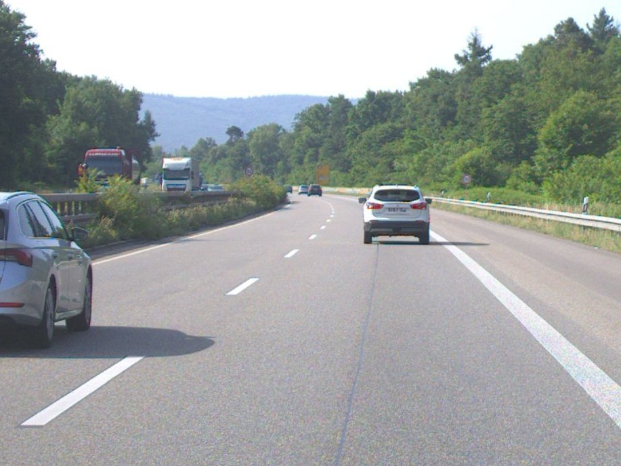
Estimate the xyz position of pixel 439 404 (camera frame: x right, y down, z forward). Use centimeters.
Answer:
(92, 122, 1660)

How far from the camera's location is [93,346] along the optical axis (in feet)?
73.2

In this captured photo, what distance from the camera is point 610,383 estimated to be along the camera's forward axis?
18428mm

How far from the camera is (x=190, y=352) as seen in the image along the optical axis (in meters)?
21.5

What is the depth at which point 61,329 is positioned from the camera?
21055 mm

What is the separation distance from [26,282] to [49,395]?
7.54 ft

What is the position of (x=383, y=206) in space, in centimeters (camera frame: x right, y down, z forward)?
(192, -70, 6127)

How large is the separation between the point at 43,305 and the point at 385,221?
4120 centimetres

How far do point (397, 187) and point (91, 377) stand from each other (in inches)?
1695

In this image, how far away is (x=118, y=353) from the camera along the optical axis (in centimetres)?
2135

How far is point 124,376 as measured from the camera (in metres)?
18.6

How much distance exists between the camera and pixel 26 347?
19653 mm

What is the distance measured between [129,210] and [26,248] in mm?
42732

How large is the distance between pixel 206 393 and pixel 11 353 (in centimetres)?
254

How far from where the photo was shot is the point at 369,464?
13.0 metres

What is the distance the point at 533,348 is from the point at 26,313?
5566mm

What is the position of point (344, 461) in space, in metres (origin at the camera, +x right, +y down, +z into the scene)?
(0.19, 1.28, 13.13)

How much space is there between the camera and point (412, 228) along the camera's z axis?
2400 inches
